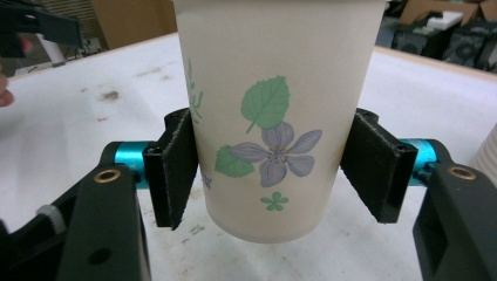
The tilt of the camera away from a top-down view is 51°.
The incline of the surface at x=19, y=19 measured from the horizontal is 87°.
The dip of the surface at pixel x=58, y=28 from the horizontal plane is 84°.
